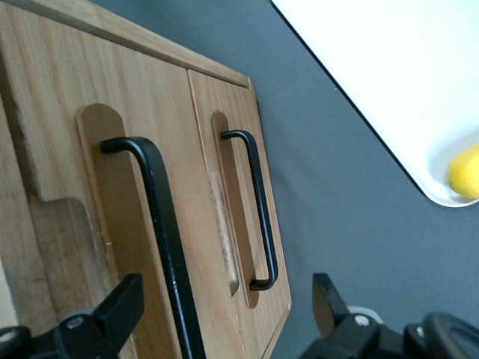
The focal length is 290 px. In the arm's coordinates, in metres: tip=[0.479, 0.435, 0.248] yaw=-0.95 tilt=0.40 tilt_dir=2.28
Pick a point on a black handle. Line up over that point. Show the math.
Black handle: pixel (258, 284)
Where the gripper would land: (313, 188)
Gap right in the image: about -0.032 m
Gap up in the image: about -0.081 m
Image right, in the arm's axes = (cos(yaw), sin(yaw)) = (cos(-0.95), sin(-0.95)) = (0.582, -0.813)
Image up, in the arm's axes = (-sin(yaw), cos(yaw)) = (0.813, 0.582)
Move = gap right * image right + gap up * image up = -0.032 * (0.582, -0.813) + (-0.081) * (0.813, 0.582) = (-0.084, -0.021) m
New position = tip + move = (0.479, 0.435) + (-0.084, -0.021) = (0.395, 0.414) m
Distance to move = sqrt((-0.084)^2 + (-0.021)^2) = 0.087 m
Lined up already (within 0.02 m)? 0.087 >= 0.02, so no
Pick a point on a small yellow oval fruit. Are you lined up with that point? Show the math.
Small yellow oval fruit: pixel (462, 170)
Where the gripper would land: (313, 188)
Gap right in the image: about 0.159 m
Gap up in the image: about 0.036 m
Image right, in the arm's axes = (cos(yaw), sin(yaw)) = (cos(-0.95), sin(-0.95)) = (0.582, -0.813)
Image up, in the arm's axes = (-sin(yaw), cos(yaw)) = (0.813, 0.582)
Move = gap right * image right + gap up * image up = 0.159 * (0.582, -0.813) + 0.036 * (0.813, 0.582) = (0.122, -0.108) m
New position = tip + move = (0.479, 0.435) + (0.122, -0.108) = (0.601, 0.327) m
Distance to move = sqrt(0.122^2 + (-0.108)^2) = 0.163 m
Lined up (within 0.02 m)? 0.163 >= 0.02, so no
